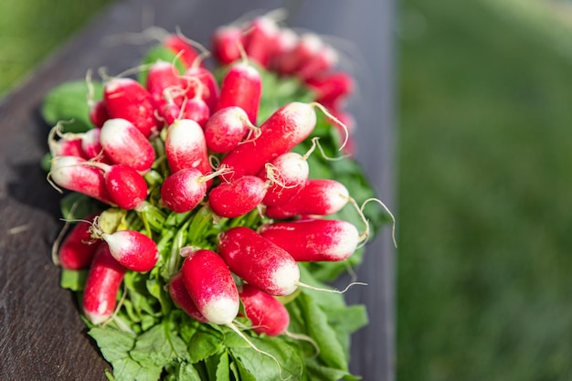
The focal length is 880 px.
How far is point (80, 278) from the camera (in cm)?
41.3
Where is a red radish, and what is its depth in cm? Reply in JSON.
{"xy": [314, 238], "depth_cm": 39.0}
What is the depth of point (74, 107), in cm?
49.1
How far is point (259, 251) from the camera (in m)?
0.376
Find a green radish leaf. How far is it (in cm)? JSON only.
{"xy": [70, 105], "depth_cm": 49.3}
